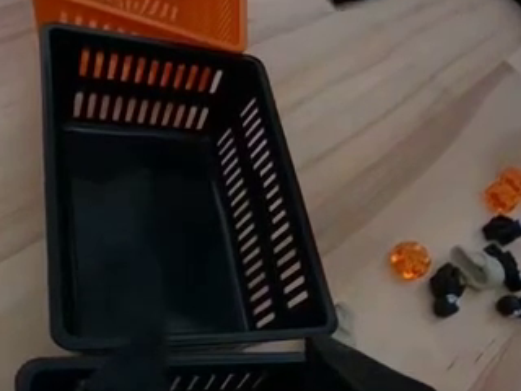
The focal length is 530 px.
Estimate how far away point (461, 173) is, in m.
0.384
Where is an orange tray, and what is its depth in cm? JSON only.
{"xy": [166, 5], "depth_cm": 35.7}
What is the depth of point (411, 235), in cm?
33.5
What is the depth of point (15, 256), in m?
0.240
